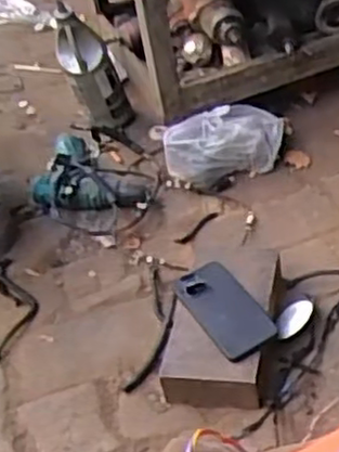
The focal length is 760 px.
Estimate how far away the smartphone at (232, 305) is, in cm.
94.4
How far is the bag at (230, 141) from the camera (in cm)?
119.9
